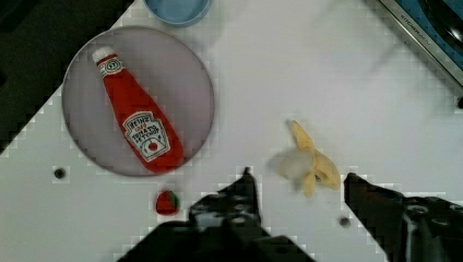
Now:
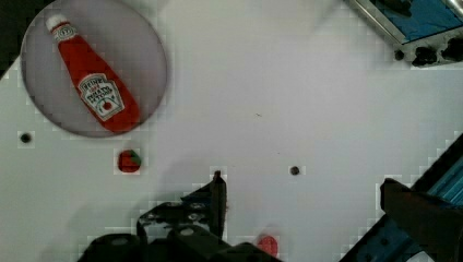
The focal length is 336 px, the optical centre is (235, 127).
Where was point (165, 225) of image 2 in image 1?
on the gripper
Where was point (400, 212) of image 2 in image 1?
on the gripper
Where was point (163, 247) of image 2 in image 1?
on the gripper
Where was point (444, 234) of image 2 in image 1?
on the gripper
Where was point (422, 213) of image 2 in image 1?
on the gripper
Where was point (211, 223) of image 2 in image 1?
on the gripper
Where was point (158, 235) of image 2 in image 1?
on the gripper
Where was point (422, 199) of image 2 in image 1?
on the gripper
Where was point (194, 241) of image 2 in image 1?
on the gripper
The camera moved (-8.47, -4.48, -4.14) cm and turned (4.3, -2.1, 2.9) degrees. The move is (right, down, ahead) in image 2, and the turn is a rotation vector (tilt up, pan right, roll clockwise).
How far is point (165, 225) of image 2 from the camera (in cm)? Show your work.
In image 1: it moves with the camera, so can't triangulate
Depth ≈ 10.8 cm
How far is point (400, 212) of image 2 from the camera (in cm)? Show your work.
In image 1: it moves with the camera, so can't triangulate
Depth ≈ 15.3 cm
